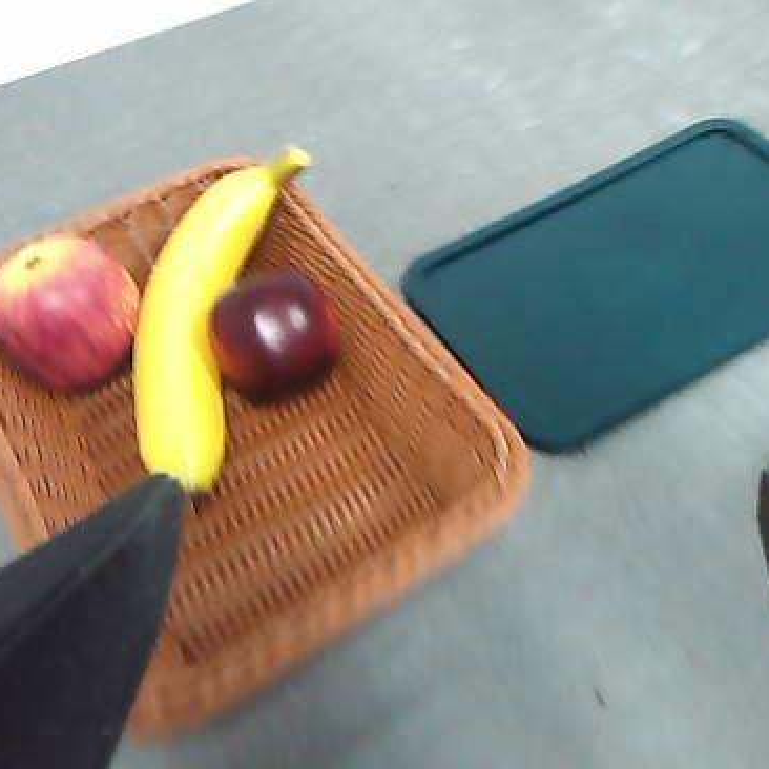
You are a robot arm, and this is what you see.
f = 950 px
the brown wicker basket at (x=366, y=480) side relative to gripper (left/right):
left
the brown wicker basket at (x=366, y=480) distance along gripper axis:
295 mm
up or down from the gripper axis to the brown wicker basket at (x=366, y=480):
down
